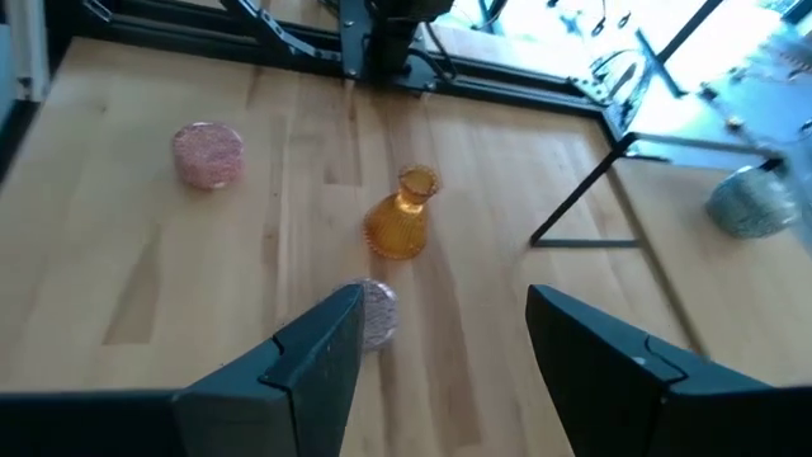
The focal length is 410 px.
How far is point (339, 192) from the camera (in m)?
0.45
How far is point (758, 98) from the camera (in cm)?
291.6
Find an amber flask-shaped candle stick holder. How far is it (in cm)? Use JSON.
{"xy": [396, 230], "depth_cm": 41.3}
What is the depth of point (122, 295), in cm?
33.1
